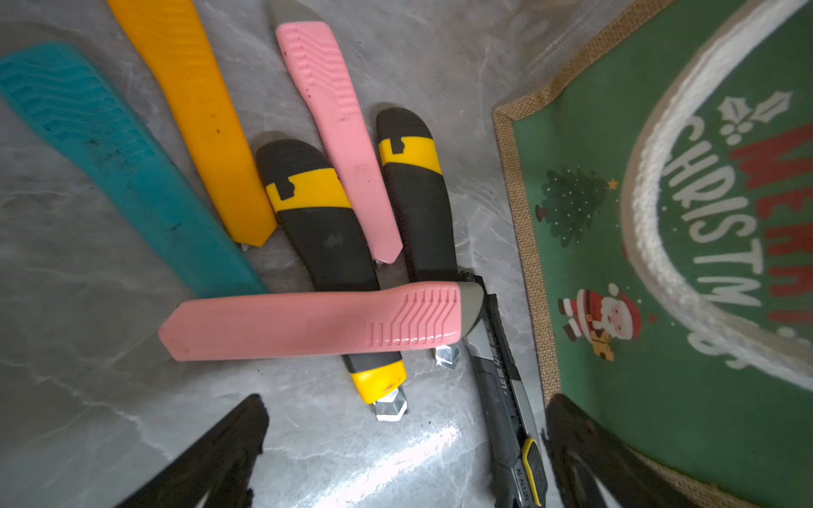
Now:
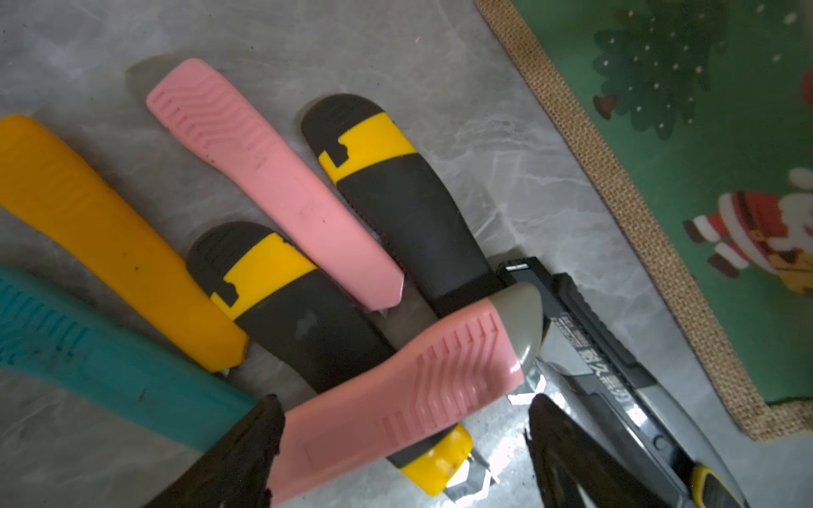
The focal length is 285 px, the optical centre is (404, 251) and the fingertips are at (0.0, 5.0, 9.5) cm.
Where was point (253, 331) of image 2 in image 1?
[292, 225]
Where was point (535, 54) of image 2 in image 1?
[514, 162]
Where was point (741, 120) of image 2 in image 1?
[597, 251]
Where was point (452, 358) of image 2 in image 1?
[425, 306]
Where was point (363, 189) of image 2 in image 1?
[404, 177]
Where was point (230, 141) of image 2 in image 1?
[329, 92]
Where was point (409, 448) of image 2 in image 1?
[373, 355]
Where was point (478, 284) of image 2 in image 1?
[447, 274]
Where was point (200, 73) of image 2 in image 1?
[327, 37]
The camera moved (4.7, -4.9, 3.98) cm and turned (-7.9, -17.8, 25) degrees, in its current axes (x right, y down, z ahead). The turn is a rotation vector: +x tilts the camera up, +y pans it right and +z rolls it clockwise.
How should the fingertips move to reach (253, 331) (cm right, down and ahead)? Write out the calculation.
In image 1: (292, 225)
Lens distortion: small
With the camera's turn undone = (292, 225) rotated by (7.9, 17.8, -25) degrees = (374, 218)
Shift in x = 374 - 253 = 121 px
Pixels from centre = 374 - 404 = -30 px
Depth = (focal length * move right - pixels from centre * move ahead) / shift = (285 * 4.7 - (-30) * 3.98) / 121 = (1339.5 - (-119.4)) / 121 = 1458.9 / 121 = 12.1 cm
Right of the camera: about -6.4 cm
Down from the camera: about 3.2 cm
Offset = (right, down, depth) - fingertips = (-6.4, 3.2, 12.1) - (0.0, 5.0, 9.5) = (-6.4, -1.8, 2.6) cm
Is that point where the fingertips would close? no
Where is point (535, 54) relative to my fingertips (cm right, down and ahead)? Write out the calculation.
In image 1: (514, 162)
Lens distortion: small, but non-square pixels can throw off triangulation
Estimated depth: about 15.0 cm
Right of the camera: about 6.9 cm
Down from the camera: about -9.7 cm
Offset = (right, down, depth) - fingertips = (6.9, -9.7, 15.0) - (0.0, 5.0, 9.5) = (6.9, -14.7, 5.5) cm
Is that point where the fingertips would close? no
